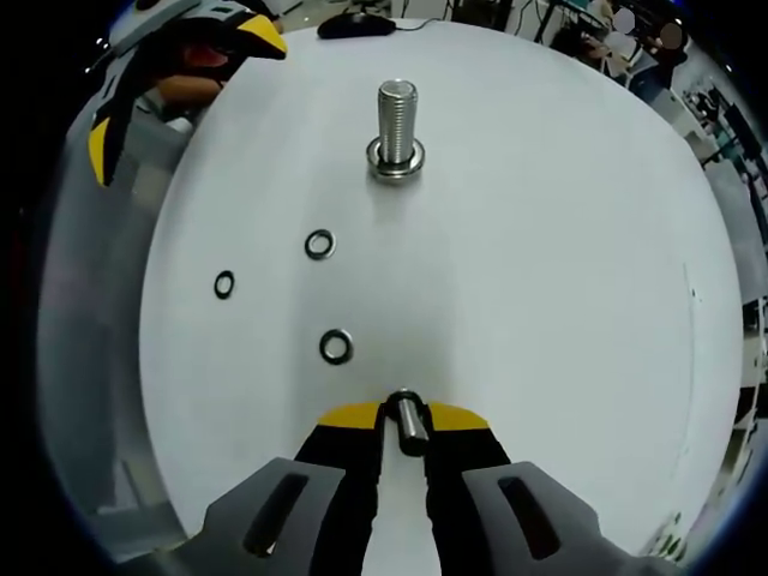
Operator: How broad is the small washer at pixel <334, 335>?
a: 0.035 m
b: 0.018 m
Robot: b
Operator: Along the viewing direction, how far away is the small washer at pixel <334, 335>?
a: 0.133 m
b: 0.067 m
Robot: a
